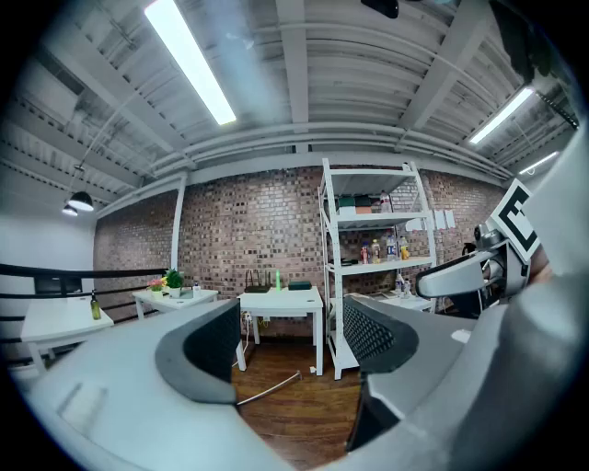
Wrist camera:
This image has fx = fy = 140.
* **depth margin the spot at pixel (359, 120) over the spot at pixel (252, 315) (cm):** 47
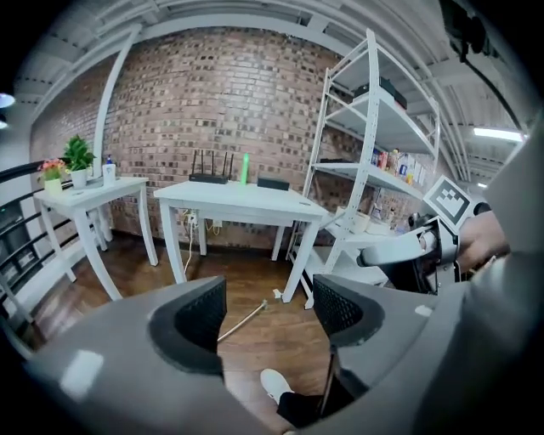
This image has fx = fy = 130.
* **depth margin the spot at pixel (342, 146) over the spot at pixel (188, 130) (cm):** 23
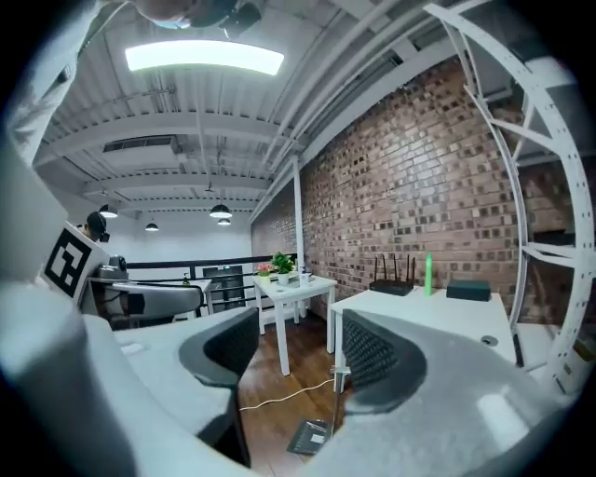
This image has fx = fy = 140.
* **depth margin the spot at pixel (340, 168) over the spot at pixel (398, 236) (cm):** 49
